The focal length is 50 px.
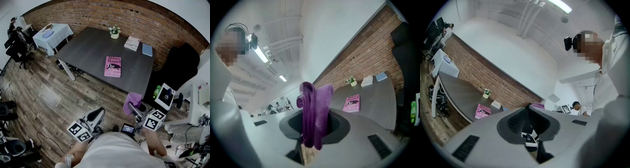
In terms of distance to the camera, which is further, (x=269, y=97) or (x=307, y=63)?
(x=269, y=97)

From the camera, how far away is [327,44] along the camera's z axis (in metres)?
0.84

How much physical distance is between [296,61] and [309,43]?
191.9 cm

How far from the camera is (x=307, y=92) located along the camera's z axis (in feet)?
0.27

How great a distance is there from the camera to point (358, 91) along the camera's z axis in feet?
1.84

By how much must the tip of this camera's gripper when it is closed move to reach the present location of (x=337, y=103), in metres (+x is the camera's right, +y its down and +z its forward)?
(0.344, 0.250, 0.563)

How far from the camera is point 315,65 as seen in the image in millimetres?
1703

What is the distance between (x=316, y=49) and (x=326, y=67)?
56.7 centimetres

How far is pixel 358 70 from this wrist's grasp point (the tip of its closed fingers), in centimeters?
105.5

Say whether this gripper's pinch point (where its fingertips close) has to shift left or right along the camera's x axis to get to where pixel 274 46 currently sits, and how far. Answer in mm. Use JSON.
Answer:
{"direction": "left", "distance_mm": 1281}

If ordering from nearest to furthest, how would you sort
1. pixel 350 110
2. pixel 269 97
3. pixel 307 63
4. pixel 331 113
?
pixel 331 113, pixel 350 110, pixel 307 63, pixel 269 97

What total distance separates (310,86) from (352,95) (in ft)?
2.42

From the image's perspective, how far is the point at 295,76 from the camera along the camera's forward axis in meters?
4.66

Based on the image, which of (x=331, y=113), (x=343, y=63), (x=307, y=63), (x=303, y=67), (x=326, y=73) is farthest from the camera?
(x=303, y=67)

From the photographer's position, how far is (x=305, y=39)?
1.32m

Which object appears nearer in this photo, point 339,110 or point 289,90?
point 339,110

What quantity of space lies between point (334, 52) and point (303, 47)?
144.5cm

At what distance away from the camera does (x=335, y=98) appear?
2.795ft

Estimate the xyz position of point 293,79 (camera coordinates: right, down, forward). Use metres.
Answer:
(-2.063, -0.353, 4.552)

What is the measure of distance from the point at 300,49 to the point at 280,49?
3.220 ft

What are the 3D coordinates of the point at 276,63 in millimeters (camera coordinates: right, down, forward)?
(-1699, -874, 1825)

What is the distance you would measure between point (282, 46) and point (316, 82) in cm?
216.1

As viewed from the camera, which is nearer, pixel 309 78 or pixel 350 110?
pixel 350 110

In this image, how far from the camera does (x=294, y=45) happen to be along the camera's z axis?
58.43 inches

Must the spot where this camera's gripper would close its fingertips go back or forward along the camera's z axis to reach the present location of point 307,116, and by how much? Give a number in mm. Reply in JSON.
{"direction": "back", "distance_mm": 30}

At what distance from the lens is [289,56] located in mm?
2270

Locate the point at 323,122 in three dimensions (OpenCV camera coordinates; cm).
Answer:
(1.5, 6.7, 6.9)
